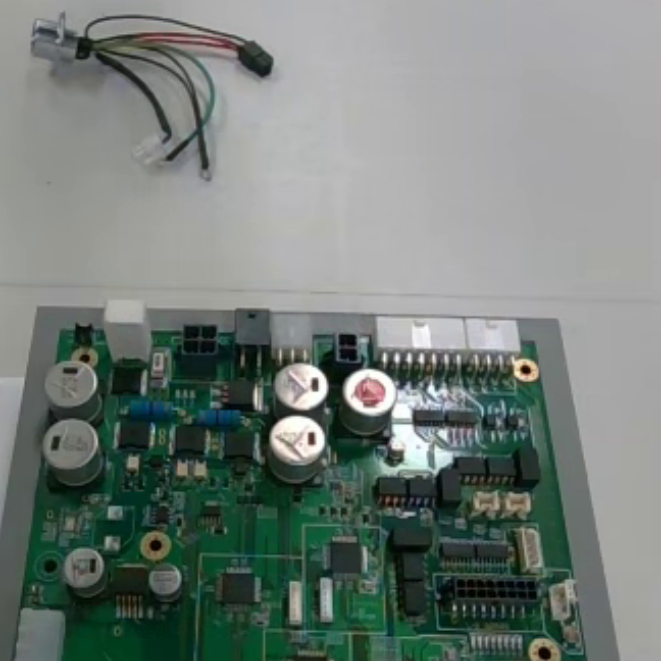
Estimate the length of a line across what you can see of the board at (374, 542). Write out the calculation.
Real span ≈ 17.1 cm
Edges: (31, 528), (569, 550)
Apparent span = sqrt((569 - 31)^2 + (550 - 528)^2) = 538 px
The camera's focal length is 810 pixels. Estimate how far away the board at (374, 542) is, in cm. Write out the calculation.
Depth = focal length * real span / apparent span = 810 * 17.1 / 538 = 25.7 cm
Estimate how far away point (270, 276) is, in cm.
48.0
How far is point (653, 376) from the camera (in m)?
0.44
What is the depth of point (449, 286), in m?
0.47
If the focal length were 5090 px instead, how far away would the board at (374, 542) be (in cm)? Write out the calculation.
Depth = focal length * real span / apparent span = 5090 * 17.1 / 538 = 161.8 cm
